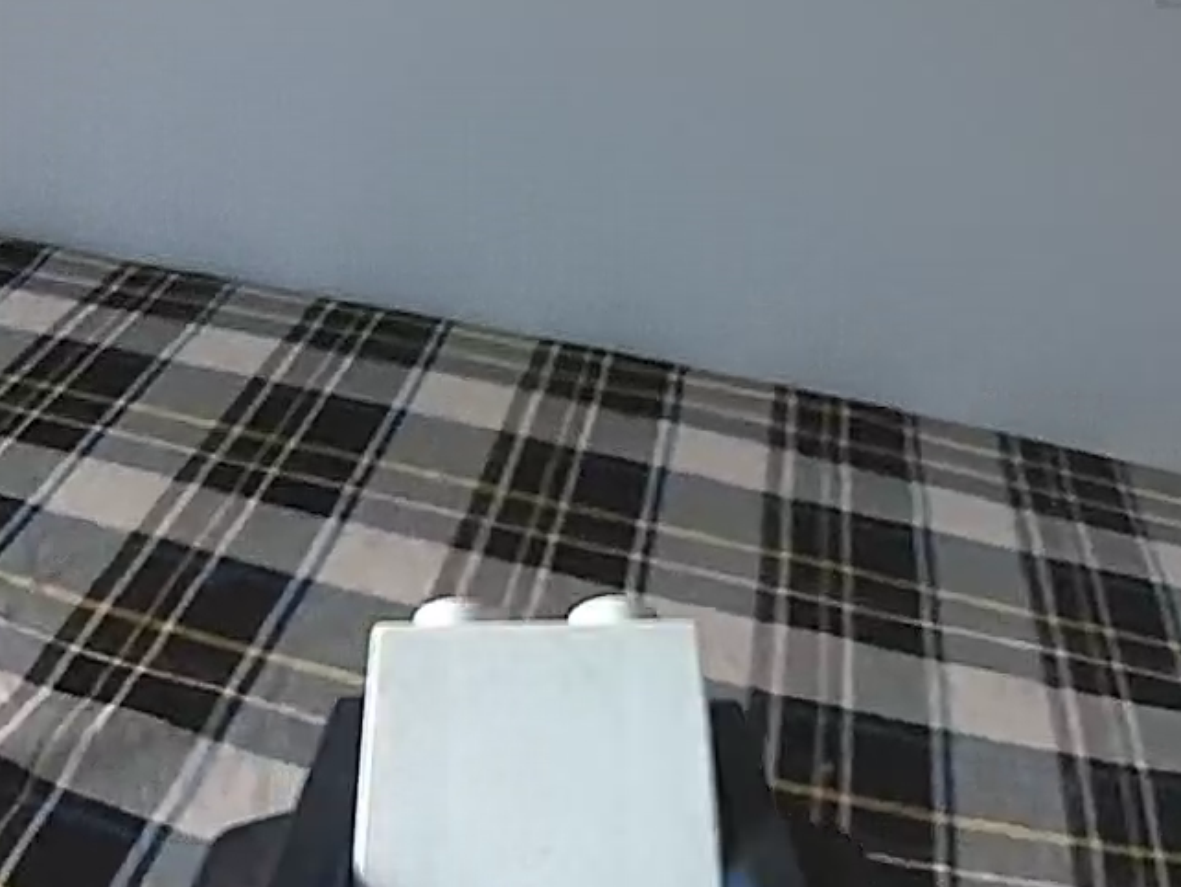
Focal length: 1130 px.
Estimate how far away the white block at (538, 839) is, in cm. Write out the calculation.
Physical size: about 3.4 cm
Edges: (356, 842), (716, 838)
Size in pixels = sqrt((716 - 356)^2 + (842 - 838)^2) = 360 px
Distance from the camera = focal length * physical size / size in pixels = 1130 * 3.4 / 360 = 10.7 cm
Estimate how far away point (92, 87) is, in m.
0.418
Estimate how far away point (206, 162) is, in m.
0.427
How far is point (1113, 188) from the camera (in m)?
0.371
